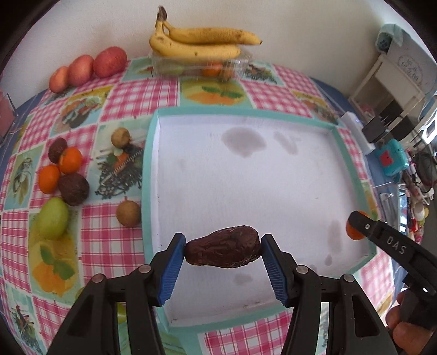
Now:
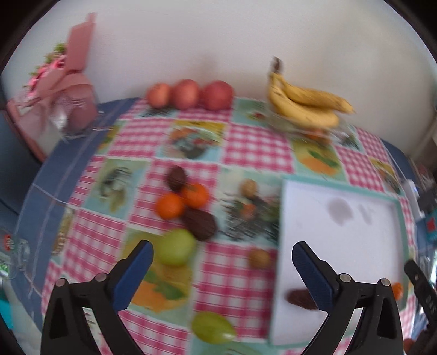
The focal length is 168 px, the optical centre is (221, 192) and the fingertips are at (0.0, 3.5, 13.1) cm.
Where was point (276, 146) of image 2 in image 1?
[161, 90]
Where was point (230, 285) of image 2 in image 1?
[106, 251]
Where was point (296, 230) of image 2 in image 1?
[179, 170]
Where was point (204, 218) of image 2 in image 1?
[70, 179]
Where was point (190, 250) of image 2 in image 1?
[63, 218]
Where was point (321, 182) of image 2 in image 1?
[211, 111]
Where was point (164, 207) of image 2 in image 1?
[42, 181]
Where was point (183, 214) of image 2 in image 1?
[59, 183]
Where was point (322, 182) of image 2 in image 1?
[213, 110]
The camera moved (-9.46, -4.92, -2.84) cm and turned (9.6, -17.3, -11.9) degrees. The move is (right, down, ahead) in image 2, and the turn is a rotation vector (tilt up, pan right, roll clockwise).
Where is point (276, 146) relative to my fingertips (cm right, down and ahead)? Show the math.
In image 1: (161, 90)
Lens distortion: too large to triangulate
Estimated depth ~ 29.3 cm
Right of the camera ~ 10.3 cm
Down from the camera ~ -8.6 cm
Offset = (right, down, depth) - fingertips = (10.3, -8.6, 29.3) - (0.0, 3.5, 13.1) = (10.3, -12.1, 16.2) cm
Between the fingers? no
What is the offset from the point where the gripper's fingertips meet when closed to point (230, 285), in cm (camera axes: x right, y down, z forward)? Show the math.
In image 1: (106, 251)
Lens distortion: too large to triangulate
Estimated depth ~ 18.3 cm
Right of the camera ~ 1.1 cm
Down from the camera ~ 11.4 cm
Offset = (right, down, depth) - fingertips = (1.1, 11.4, 18.3) - (0.0, 3.5, 13.1) = (1.1, 7.9, 5.2) cm
Between the fingers? no
